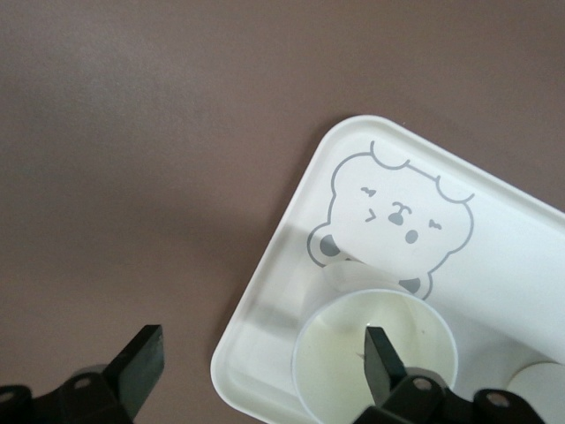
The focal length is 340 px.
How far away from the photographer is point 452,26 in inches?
8.53

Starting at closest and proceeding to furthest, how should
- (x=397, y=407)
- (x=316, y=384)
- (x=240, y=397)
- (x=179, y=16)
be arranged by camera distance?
(x=397, y=407) < (x=316, y=384) < (x=179, y=16) < (x=240, y=397)

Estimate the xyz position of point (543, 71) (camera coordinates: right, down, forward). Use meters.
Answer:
(0.167, -0.094, 0.220)

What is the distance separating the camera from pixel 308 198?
229 mm

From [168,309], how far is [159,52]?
0.175 m

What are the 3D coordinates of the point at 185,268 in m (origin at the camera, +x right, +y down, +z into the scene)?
(-0.070, 0.037, 0.240)

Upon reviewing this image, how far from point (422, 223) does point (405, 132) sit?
0.063 meters

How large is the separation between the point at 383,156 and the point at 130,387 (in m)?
0.188

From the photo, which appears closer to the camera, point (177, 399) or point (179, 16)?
point (179, 16)

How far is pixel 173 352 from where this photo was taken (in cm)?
24.9

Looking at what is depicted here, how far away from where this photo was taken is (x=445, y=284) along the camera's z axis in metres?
0.237

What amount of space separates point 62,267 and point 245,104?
17.3 centimetres

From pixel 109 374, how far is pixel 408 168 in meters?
0.199

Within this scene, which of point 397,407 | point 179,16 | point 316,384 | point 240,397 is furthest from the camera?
point 240,397

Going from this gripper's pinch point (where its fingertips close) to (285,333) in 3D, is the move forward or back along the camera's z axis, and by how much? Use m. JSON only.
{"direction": "forward", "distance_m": 0.078}

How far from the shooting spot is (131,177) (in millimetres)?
232

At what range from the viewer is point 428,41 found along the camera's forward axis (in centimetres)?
21.8

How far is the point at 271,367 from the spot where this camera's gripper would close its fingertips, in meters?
0.094

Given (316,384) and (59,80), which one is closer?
(316,384)

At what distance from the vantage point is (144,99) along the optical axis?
22.5 cm

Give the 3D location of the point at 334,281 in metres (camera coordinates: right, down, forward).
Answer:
(0.029, 0.039, 0.206)

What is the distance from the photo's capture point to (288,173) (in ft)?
0.757

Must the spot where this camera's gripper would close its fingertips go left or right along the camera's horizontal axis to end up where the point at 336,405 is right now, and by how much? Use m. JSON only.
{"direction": "right", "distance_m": 0.036}

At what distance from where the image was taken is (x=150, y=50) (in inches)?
8.68

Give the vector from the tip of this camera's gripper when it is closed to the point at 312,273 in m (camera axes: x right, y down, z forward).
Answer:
(0.029, -0.023, 0.072)

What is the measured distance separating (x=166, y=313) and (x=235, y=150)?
4.95 inches

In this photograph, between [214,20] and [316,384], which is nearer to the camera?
[316,384]
